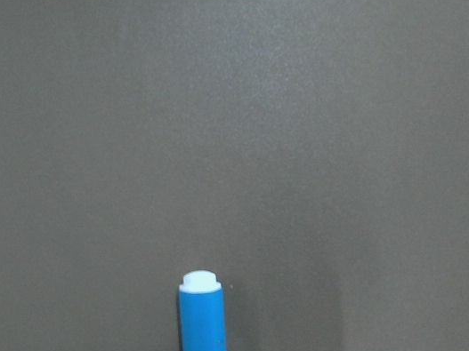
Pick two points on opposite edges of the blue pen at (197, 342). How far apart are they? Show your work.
Real size ≈ 1.5 cm
Opposite edges: (181, 344), (225, 341)
Size in the image = √((225 - 181)² + (344 - 341)²) = 44 px
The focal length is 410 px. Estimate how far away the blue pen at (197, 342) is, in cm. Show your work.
Depth = focal length × real size / size in the image = 410 × 1.5 / 44 = 14.0 cm
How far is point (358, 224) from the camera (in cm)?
15.5
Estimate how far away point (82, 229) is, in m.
0.156
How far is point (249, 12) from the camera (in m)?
0.160
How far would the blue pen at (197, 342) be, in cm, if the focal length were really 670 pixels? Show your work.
Depth = focal length × real size / size in the image = 670 × 1.5 / 44 = 22.8 cm
